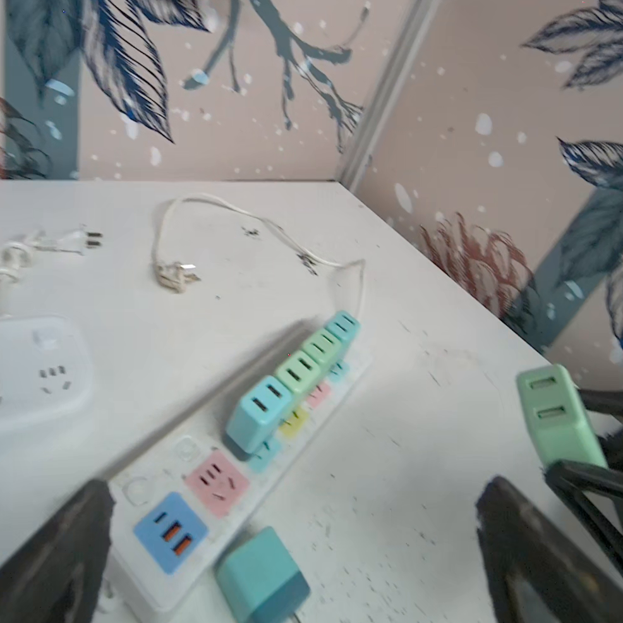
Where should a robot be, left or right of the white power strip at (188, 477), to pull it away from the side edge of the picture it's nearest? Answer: Right
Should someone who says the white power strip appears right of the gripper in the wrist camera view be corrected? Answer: Yes
